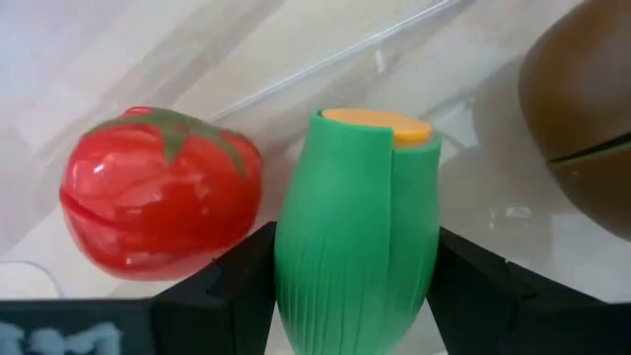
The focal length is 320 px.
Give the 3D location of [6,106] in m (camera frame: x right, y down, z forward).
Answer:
(-0.138, -0.032, 0.139)

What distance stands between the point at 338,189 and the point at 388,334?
0.132 ft

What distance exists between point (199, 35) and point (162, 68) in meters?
0.020

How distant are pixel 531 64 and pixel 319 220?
6.6 cm

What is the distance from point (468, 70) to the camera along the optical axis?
4.19 inches

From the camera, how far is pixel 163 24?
124 millimetres

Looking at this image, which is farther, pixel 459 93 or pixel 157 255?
pixel 459 93

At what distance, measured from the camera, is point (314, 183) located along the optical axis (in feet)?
0.231

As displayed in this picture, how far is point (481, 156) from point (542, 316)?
2.62 inches

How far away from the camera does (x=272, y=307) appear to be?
8.8cm

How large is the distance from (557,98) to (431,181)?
36 millimetres

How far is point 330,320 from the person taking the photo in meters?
0.075

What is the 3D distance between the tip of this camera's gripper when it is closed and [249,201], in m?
0.036

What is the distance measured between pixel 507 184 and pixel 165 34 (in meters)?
0.138

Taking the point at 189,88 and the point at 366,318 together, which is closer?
the point at 366,318

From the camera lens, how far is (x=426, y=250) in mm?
74

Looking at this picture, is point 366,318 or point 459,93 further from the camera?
point 459,93

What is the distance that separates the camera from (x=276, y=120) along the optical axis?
0.119 m

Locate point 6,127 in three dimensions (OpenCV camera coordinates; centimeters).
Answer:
(-13.9, -2.2, 14.0)

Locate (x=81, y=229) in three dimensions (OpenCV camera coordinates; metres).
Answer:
(-0.059, 0.013, 0.078)

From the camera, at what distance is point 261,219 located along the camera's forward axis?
0.401 ft

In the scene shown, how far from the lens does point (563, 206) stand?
0.104 metres

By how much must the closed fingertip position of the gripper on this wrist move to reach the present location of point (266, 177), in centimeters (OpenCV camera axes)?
(-3.0, -1.9, 1.2)

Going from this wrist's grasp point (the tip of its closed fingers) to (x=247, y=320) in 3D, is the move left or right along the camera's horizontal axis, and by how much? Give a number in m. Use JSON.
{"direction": "left", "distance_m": 0.026}

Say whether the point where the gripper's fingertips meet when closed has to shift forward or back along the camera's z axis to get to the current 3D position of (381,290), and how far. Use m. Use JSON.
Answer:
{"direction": "back", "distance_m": 0.037}
